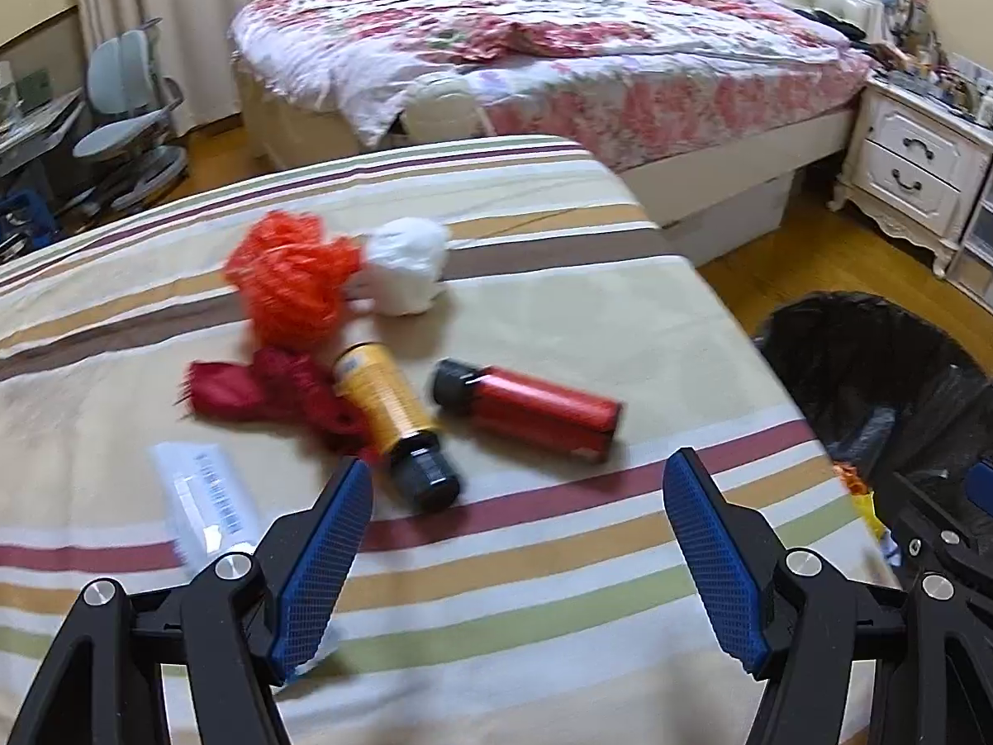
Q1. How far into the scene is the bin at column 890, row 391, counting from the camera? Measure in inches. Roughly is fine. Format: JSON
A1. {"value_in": 14}

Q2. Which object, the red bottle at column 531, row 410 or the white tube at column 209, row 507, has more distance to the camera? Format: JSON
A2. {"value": "red bottle"}

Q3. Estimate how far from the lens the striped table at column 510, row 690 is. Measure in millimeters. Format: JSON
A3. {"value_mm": 119}

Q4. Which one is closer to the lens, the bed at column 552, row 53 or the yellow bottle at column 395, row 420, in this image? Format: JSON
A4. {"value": "yellow bottle"}

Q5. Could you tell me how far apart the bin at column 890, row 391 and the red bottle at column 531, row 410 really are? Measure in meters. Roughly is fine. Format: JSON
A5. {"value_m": 0.38}

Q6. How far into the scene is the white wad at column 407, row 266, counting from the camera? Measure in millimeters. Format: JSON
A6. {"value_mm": 202}

